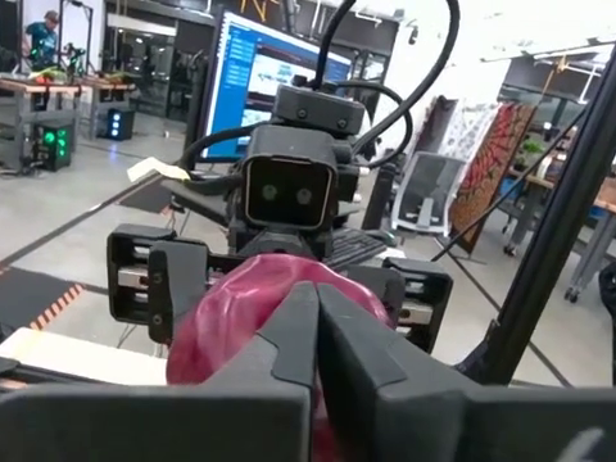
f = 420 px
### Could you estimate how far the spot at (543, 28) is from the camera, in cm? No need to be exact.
422

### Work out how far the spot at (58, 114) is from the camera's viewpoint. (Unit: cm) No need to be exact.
409

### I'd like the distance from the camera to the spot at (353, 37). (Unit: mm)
4847

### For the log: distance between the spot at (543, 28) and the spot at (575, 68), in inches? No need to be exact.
45

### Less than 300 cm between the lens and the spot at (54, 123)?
No

